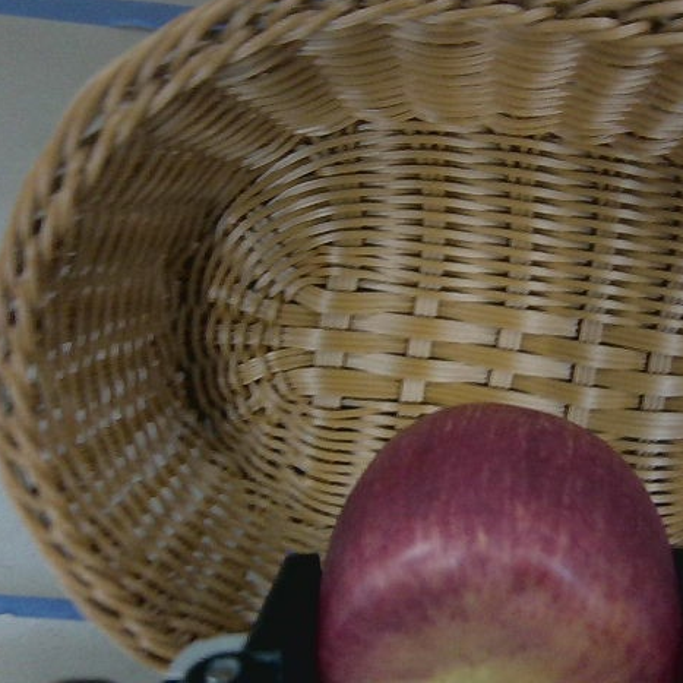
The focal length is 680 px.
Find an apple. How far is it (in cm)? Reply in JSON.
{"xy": [500, 552], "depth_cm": 11.5}
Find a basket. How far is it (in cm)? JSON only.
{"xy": [341, 211], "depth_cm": 25.3}
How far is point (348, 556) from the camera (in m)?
0.12
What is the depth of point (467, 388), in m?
0.27
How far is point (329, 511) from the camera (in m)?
0.28
